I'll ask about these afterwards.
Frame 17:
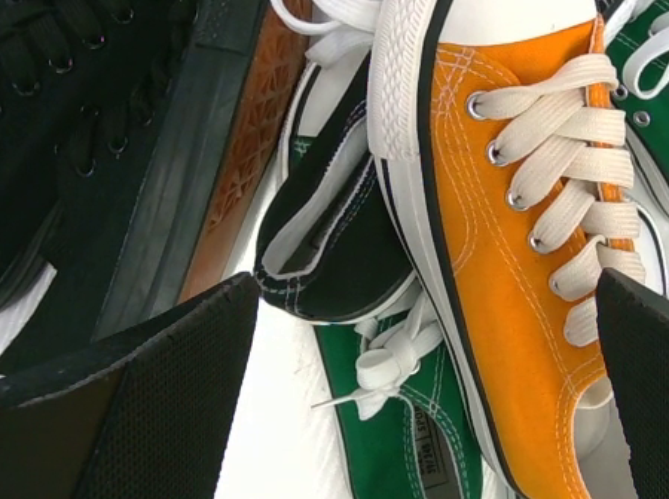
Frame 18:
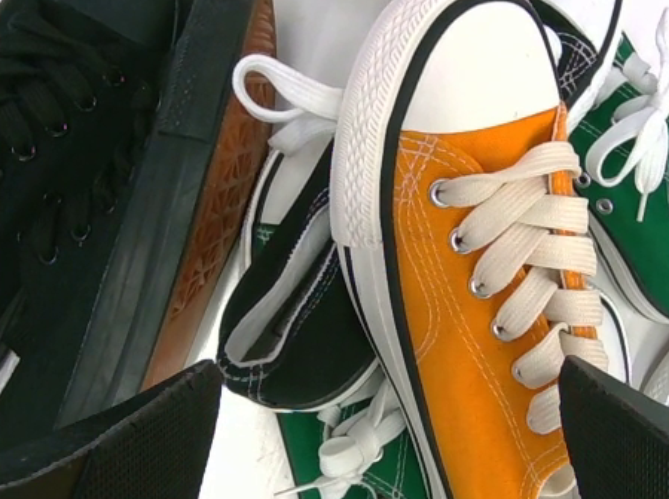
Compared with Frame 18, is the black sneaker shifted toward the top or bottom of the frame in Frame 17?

top

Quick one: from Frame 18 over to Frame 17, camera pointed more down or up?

down

